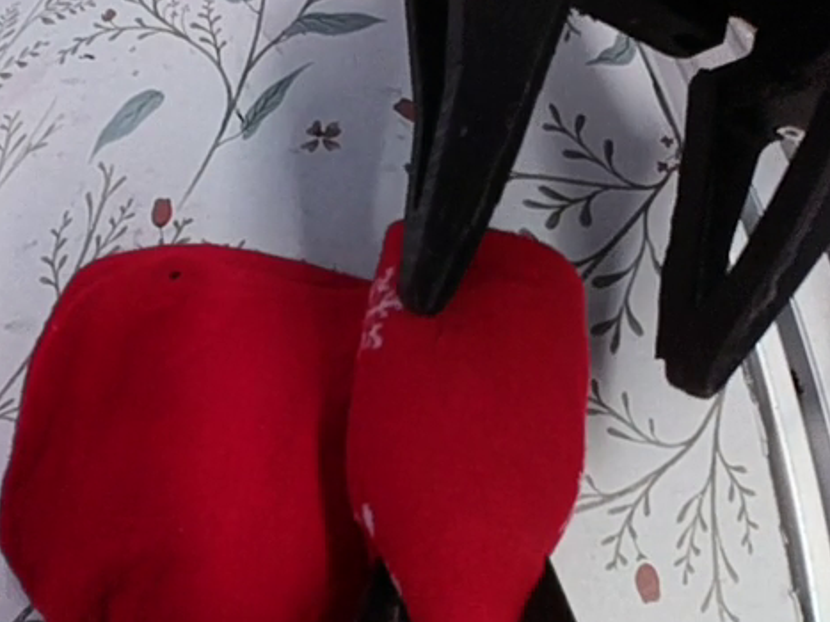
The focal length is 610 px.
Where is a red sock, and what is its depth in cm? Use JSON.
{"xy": [470, 395], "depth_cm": 8.5}
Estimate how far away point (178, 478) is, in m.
0.092
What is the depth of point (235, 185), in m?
0.138
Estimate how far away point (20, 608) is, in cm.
8.5
